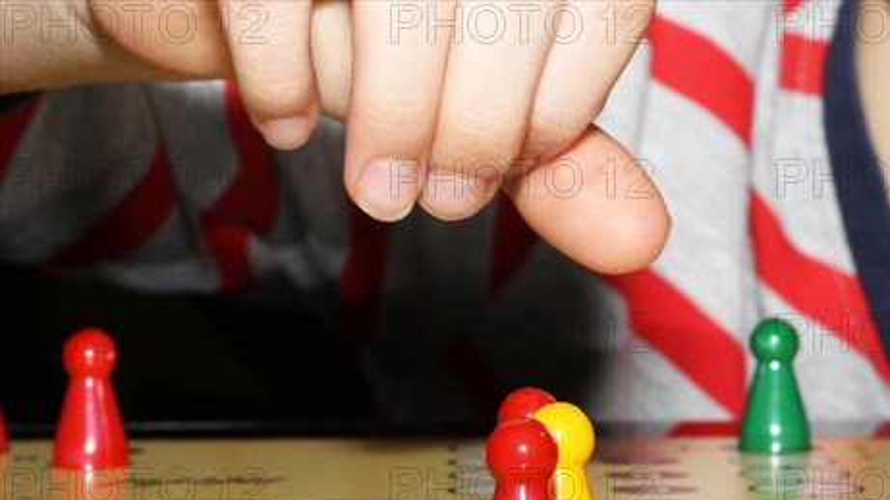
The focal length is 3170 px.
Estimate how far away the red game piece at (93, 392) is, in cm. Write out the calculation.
Opposite edges: (90, 327), (90, 472)
Actual size: about 2.6 cm
Apparent size = 472 - 327 = 145 px
Depth = focal length * actual size / apparent size = 3170 * 2.6 / 145 = 56.8 cm
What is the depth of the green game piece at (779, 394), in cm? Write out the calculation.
Opposite edges: (775, 316), (775, 455)
Actual size: about 2.6 cm
Apparent size = 455 - 316 = 139 px
Depth = focal length * actual size / apparent size = 3170 * 2.6 / 139 = 59.3 cm
